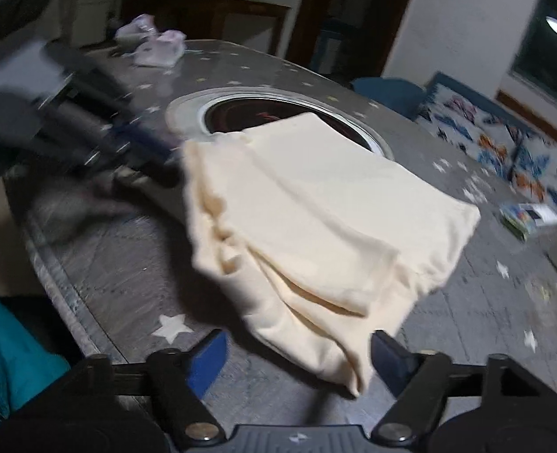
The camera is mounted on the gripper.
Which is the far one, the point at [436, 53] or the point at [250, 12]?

point at [250, 12]

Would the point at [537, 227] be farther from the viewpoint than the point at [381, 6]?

no

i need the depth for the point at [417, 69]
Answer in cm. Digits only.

193

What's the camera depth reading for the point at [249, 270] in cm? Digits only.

17

